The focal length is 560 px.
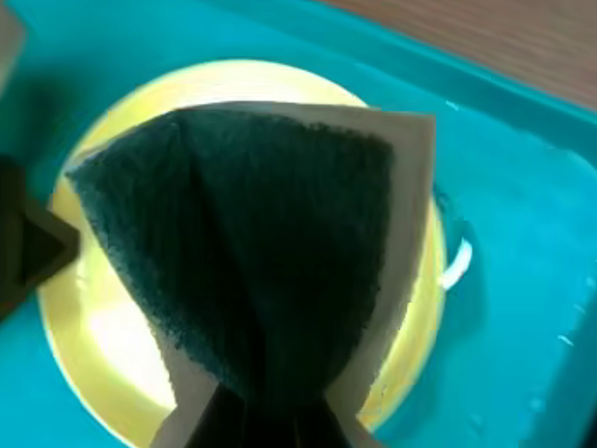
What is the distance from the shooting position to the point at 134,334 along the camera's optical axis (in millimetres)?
266

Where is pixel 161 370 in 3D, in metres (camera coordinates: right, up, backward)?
(-0.065, -0.069, -0.264)

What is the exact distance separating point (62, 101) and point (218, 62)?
0.09 metres

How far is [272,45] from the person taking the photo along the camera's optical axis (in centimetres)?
27.4

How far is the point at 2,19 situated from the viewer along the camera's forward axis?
0.20 meters

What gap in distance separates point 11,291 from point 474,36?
9.28 inches

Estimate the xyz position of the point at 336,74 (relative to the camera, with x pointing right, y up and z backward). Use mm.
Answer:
(18, 73, -270)

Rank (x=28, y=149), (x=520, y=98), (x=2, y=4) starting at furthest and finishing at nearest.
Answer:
(x=28, y=149), (x=520, y=98), (x=2, y=4)

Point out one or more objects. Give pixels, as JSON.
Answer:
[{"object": "dark green sponge", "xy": [257, 241]}]

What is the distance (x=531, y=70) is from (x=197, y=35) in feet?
0.54

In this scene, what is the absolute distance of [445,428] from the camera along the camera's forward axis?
253 mm

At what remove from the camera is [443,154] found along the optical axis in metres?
0.26

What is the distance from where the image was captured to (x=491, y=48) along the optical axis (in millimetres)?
266

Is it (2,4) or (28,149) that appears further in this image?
(28,149)

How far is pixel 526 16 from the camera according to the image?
0.872 feet

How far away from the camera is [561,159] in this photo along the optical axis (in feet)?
0.84

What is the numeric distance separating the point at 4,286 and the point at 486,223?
0.20 meters

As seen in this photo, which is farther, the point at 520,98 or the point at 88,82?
the point at 88,82
